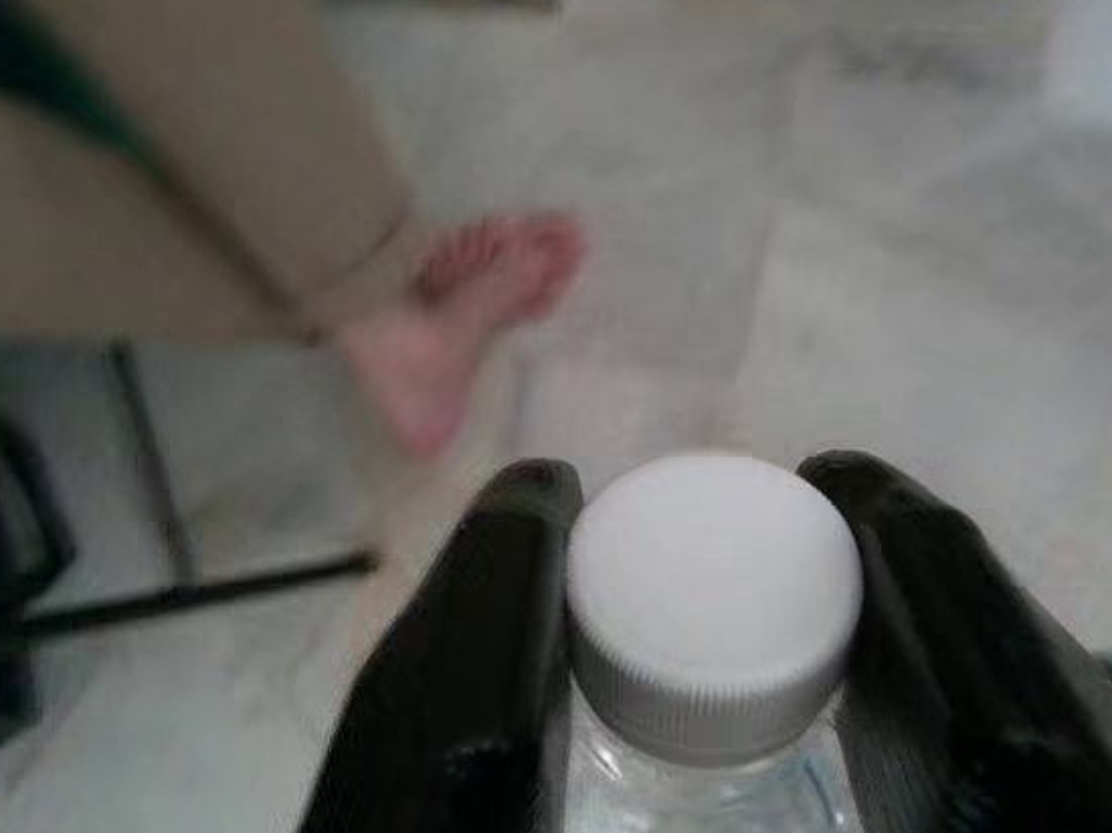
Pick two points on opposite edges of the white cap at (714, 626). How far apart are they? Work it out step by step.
Actual size ≈ 3.1 cm
Edge pixels: (714, 453), (714, 765)
Apparent size = 765 − 453 = 312 px
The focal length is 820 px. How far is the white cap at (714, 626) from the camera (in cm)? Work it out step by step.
Depth = focal length × actual size / apparent size = 820 × 3.1 / 312 = 8.1 cm
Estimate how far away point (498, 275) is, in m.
0.706
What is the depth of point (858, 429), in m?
0.649
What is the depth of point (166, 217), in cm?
44.6
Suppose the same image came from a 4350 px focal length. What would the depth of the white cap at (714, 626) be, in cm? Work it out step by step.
Depth = focal length × actual size / apparent size = 4350 × 3.1 / 312 = 43.2 cm
